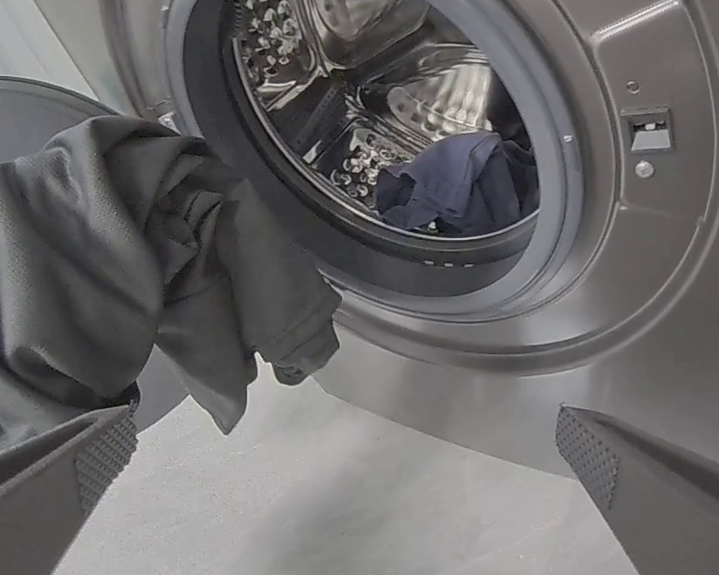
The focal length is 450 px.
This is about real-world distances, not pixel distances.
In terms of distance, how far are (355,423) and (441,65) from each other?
1.759 feet

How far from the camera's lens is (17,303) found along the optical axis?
0.175 meters

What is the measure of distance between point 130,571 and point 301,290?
68.4 cm

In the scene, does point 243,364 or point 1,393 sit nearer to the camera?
point 1,393

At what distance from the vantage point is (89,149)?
200 millimetres

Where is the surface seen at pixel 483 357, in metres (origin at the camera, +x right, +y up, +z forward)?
(0.105, -0.061, 0.385)

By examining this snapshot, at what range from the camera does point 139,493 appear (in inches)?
30.34

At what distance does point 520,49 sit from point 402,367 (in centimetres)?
37.3

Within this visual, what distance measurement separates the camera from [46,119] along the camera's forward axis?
1.071ft

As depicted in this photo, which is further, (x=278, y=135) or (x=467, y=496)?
(x=467, y=496)

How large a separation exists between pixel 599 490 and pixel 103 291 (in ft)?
0.693

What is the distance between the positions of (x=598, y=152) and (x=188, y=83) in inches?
11.71

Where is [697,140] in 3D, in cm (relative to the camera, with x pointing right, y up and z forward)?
(14.4, 5.5, 15.9)

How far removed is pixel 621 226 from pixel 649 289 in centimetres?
4.7

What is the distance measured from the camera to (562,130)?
19.0 cm

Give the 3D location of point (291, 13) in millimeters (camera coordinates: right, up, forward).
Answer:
(-92, 367, 534)

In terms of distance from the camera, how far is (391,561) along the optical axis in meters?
0.540

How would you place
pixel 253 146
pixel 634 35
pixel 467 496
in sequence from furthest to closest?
pixel 467 496 → pixel 253 146 → pixel 634 35

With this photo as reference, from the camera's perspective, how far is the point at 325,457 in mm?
688

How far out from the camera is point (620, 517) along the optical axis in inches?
3.23

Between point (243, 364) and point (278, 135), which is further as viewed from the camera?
point (278, 135)

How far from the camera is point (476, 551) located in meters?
0.507

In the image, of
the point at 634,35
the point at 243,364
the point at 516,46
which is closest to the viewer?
the point at 634,35
